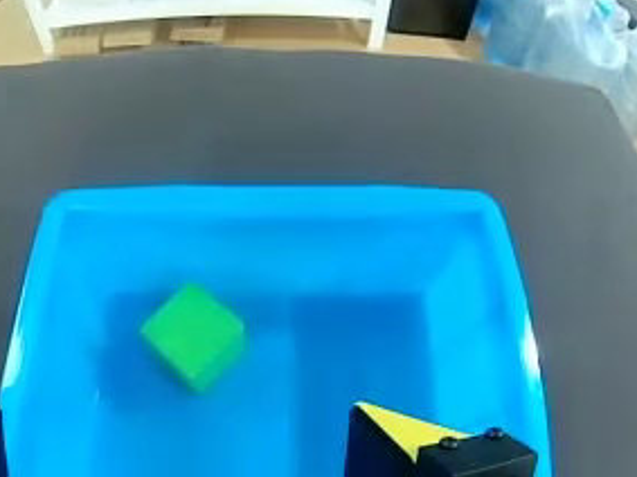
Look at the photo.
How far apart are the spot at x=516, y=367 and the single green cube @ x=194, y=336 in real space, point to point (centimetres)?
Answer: About 11.9 centimetres
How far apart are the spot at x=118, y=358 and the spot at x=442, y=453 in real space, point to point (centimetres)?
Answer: About 15.1 centimetres
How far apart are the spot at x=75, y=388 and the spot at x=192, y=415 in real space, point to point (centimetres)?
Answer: About 5.0 centimetres
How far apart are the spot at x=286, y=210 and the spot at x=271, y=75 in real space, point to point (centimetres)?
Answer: About 16.9 centimetres
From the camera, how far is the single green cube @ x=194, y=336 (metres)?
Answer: About 0.175 metres
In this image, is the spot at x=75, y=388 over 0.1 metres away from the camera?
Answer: Yep
